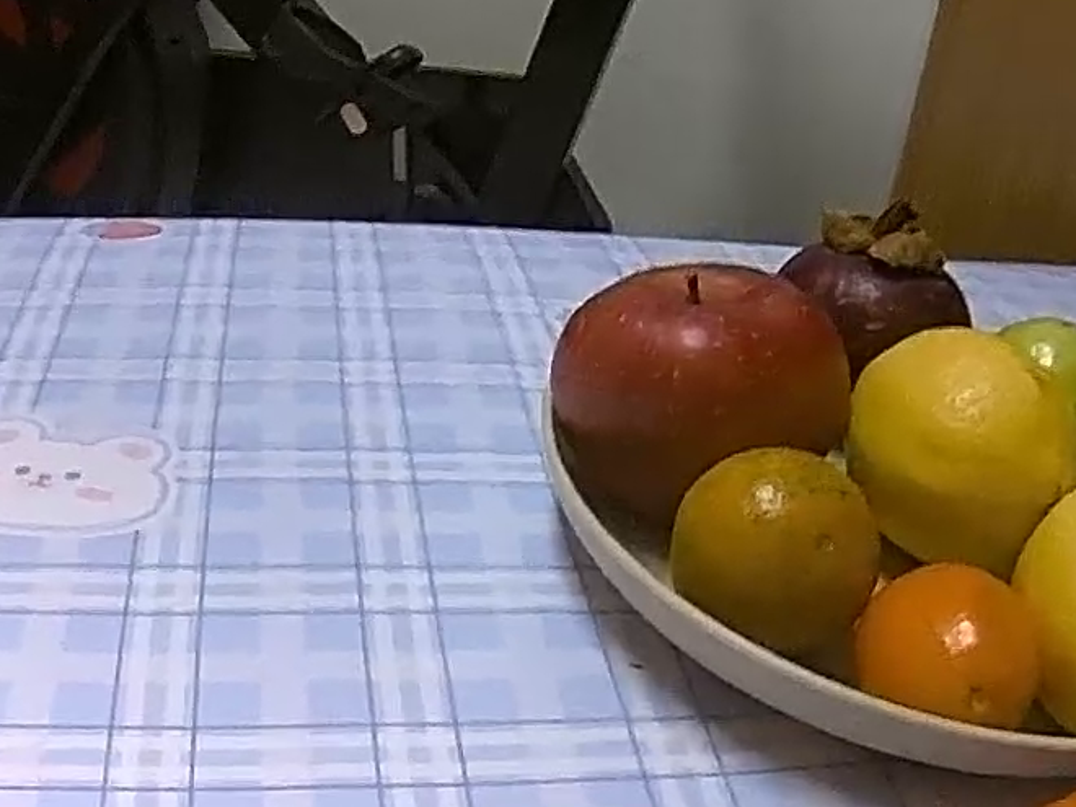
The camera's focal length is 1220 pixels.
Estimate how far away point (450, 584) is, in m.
0.275
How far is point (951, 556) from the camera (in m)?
0.267
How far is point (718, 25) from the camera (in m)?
1.170
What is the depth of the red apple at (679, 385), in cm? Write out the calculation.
True span ≈ 6.8 cm
Edges: (564, 439), (829, 317)
Span in pixels = √((829 − 564)² + (439 − 317)²) = 292 px
Distance from the camera = focal length × true span ÷ span in pixels = 1220 × 6.8 ÷ 292 = 28.4 cm
